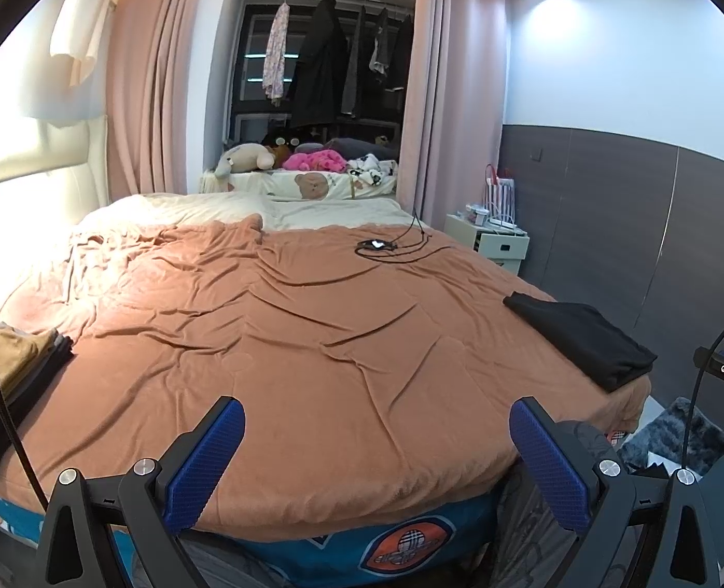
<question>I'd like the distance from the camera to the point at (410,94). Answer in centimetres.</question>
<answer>158.0 cm.</answer>
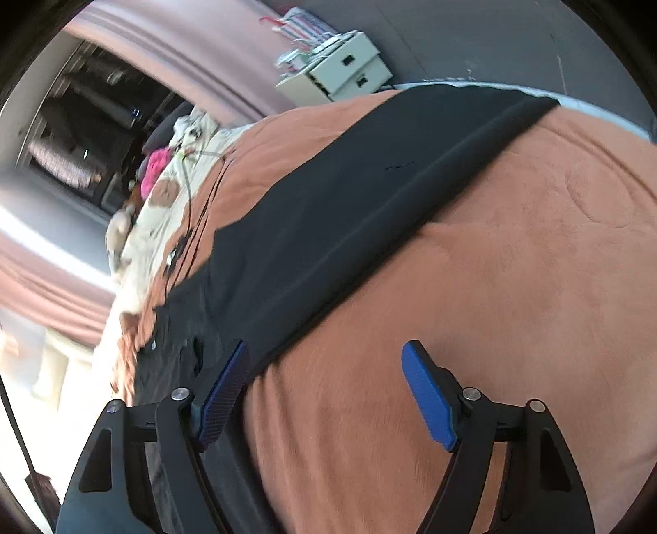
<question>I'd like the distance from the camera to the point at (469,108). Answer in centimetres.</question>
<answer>16.3 cm.</answer>
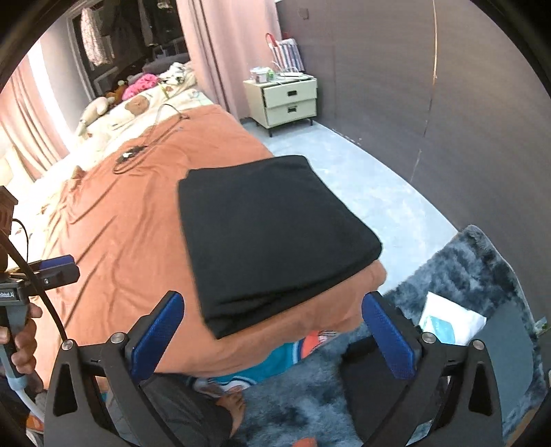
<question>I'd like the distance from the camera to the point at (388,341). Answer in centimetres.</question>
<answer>7.7 cm.</answer>
